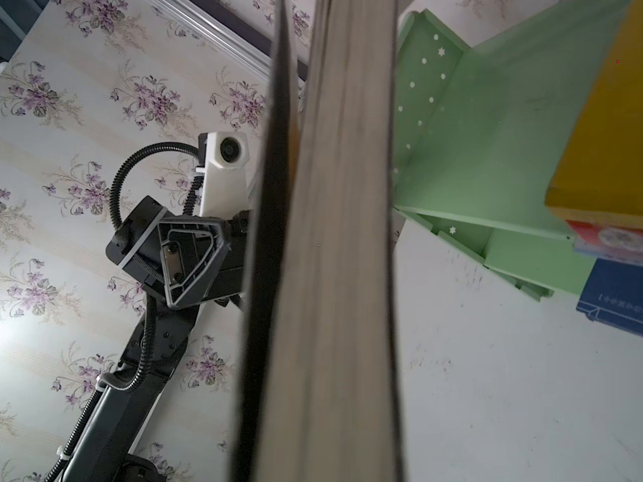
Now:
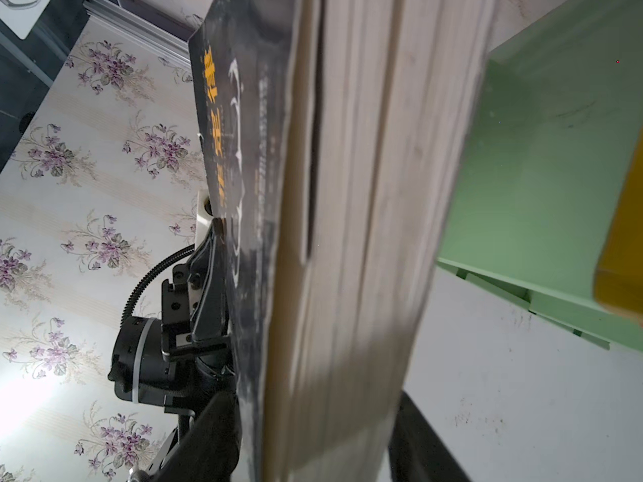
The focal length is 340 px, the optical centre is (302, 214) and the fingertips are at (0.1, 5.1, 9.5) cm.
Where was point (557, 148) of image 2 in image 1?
[520, 128]
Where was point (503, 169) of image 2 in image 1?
[479, 141]
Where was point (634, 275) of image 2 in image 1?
[572, 187]
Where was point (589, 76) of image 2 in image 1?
[551, 74]
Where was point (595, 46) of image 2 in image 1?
[558, 51]
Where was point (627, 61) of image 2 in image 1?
[578, 65]
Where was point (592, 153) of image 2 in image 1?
[546, 130]
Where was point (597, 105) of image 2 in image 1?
[556, 95]
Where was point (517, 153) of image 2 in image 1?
[490, 130]
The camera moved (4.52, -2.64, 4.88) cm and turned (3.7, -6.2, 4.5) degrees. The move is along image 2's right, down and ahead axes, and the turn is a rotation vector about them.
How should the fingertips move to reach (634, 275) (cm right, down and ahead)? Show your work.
Match in image 1: (572, 187)
Lens distortion: small
Corrected for the turn = (572, 187) rotated by (-3.7, 6.2, -4.5) degrees = (634, 183)
Shift in y = 183 - 275 = -92 px
Pixels from centre = 183 - 214 = -31 px
Depth = (focal length * move down - pixels from centre * move ahead) / shift = (340 * (-2.64) - (-31) * 4.88) / (-92) = (-897.6 - (-151.28)) / (-92) = -746.32 / (-92) = 8.1 cm
Right of the camera = (x - centre x) * depth / focal length = (634 - 302) * 8.1 / 340 = 7.9 cm
Down from the camera = (y - centre y) * depth / focal length = (275 - 214) * 8.1 / 340 = 1.5 cm
From the fingertips = (right, down, depth) - fingertips = (7.9, 1.5, 8.1) - (0.1, 5.1, 9.5) = (7.8, -3.6, -1.4) cm
Between the fingers? no
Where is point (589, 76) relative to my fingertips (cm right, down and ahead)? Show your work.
Match in image 1: (551, 74)
Lens distortion: small, but non-square pixels can throw off triangulation
Depth by eye: about 19.9 cm
Right of the camera: about 16.9 cm
Down from the camera: about -7.6 cm
From the fingertips = (right, down, depth) - fingertips = (16.9, -7.6, 19.9) - (0.1, 5.1, 9.5) = (16.8, -12.7, 10.4) cm
Between the fingers? no
